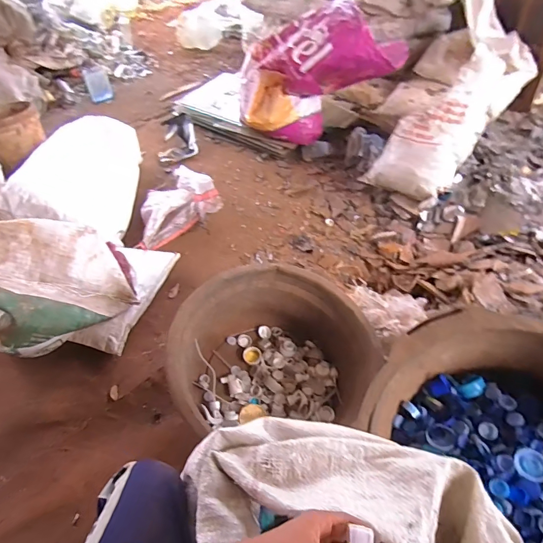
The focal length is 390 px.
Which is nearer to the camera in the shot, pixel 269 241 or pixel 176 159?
pixel 269 241

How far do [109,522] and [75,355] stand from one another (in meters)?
0.818

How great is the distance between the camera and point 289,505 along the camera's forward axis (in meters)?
0.459

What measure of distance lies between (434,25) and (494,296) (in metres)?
1.573

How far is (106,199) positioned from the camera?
5.432ft

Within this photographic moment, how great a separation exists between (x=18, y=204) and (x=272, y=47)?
1.175 metres

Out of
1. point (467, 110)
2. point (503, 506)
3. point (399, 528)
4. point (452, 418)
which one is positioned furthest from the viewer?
point (467, 110)

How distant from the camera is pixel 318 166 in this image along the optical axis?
6.551ft

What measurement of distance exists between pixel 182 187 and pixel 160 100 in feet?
3.643

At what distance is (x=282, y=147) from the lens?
2.057 metres

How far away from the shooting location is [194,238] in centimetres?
167.0

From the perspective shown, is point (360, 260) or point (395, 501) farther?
point (360, 260)

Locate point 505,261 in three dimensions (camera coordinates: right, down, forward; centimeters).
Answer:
(72.1, -1.8, 136.1)

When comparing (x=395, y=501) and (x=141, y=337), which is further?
(x=141, y=337)

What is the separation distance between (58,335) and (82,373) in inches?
5.48

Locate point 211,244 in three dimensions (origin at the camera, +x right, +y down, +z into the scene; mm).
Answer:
(-260, -103, 1625)

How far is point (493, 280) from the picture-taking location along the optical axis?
125.8cm

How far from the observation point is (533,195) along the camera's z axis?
5.382ft

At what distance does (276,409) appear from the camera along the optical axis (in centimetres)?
104.0

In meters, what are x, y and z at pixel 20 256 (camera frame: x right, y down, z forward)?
(-0.720, -0.043, 1.040)

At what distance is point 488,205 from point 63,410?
5.333 ft

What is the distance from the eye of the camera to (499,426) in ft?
2.921

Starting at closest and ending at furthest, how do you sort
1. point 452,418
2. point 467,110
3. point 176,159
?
point 452,418 → point 467,110 → point 176,159
